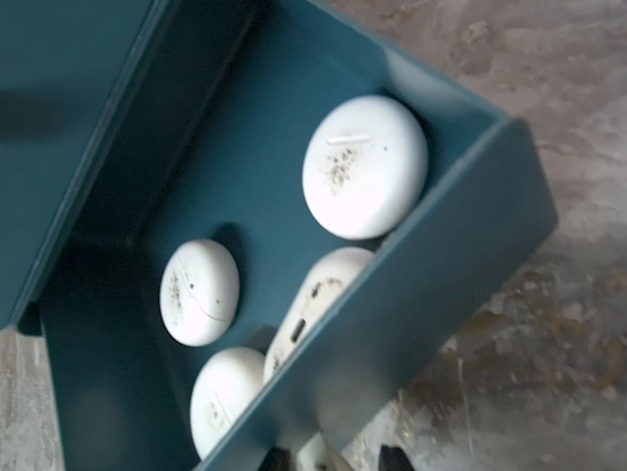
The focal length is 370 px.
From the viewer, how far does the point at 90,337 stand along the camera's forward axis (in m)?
0.19

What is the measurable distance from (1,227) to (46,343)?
64 mm

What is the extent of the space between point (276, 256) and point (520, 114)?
10.7 centimetres

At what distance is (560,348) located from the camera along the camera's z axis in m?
0.10

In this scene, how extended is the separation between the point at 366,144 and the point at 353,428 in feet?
0.29

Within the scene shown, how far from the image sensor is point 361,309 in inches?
2.64

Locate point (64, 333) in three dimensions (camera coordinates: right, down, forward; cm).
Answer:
(-12.0, 4.5, 18.6)

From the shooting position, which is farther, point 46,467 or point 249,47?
point 46,467

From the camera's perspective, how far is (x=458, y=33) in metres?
0.14

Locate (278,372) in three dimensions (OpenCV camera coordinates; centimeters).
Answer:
(-0.6, 2.4, 6.9)

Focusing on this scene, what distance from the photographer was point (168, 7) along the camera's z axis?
12.5 cm

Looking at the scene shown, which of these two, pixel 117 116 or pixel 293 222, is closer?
pixel 117 116

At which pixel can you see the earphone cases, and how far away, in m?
(365, 167), 0.118 m

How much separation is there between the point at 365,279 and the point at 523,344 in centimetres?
7.2

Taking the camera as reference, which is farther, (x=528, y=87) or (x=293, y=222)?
(x=293, y=222)

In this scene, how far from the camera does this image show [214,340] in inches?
6.78

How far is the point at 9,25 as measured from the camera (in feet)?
0.35

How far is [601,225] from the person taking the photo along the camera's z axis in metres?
0.10
